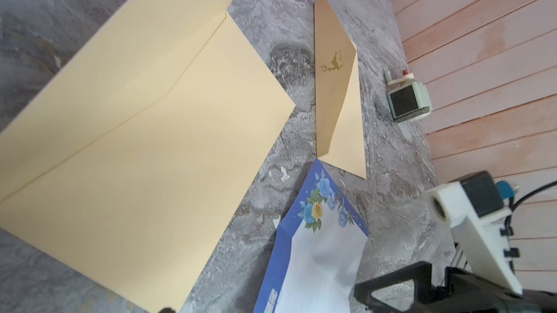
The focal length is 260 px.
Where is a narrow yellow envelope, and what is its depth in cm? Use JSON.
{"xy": [337, 106], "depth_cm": 29.9}
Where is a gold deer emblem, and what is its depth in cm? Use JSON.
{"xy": [334, 63], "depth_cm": 31.8}
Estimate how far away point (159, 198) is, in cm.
17.1
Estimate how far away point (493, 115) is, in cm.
59.9
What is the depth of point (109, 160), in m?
0.155
